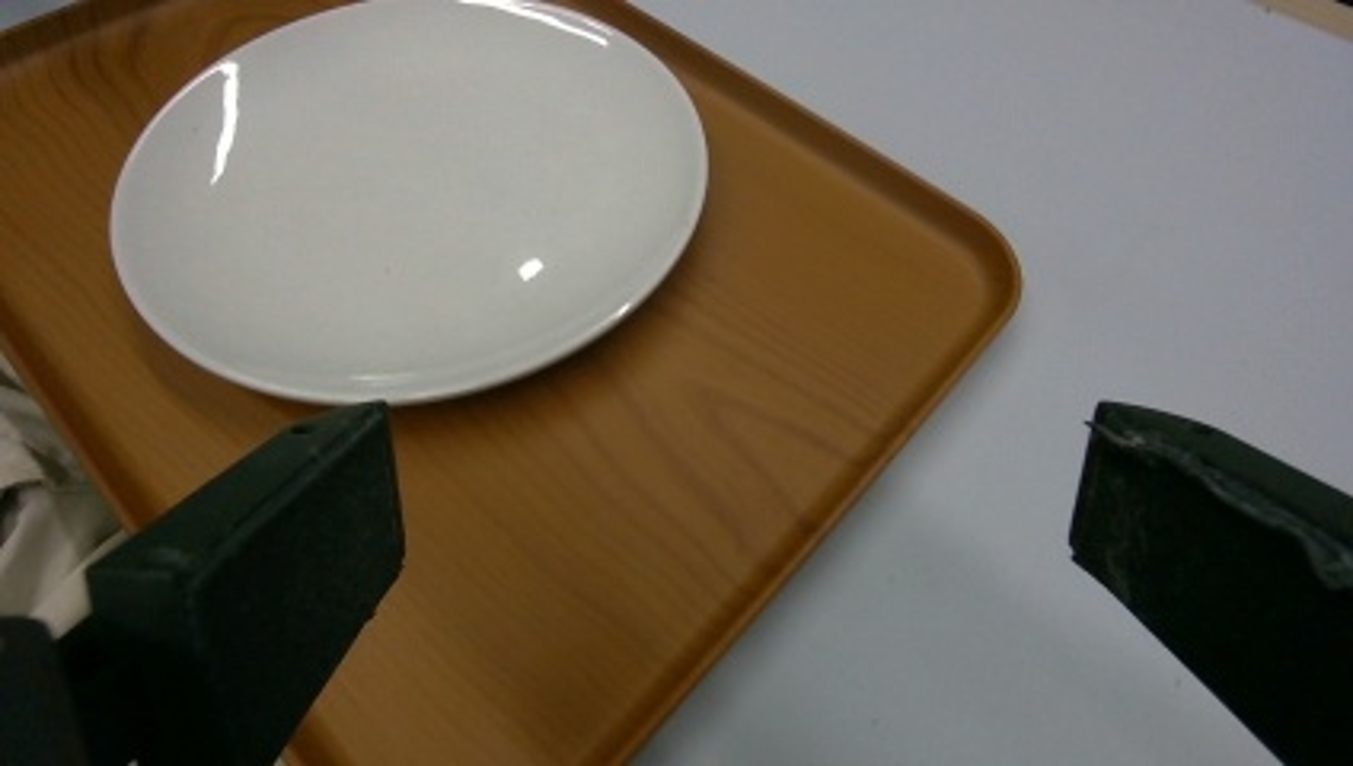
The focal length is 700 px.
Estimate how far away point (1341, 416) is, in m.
0.227
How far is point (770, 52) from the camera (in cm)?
32.2
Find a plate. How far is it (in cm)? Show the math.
Pixel: (416, 193)
Edge pixels: (113, 202), (703, 202)
Size in the image = 703 - 113 = 590 px
Actual size ≈ 20.2 cm
Distance from the camera = focal length × actual size / size in the image = 700 × 20.2 / 590 = 24.0 cm
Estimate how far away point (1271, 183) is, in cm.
28.4
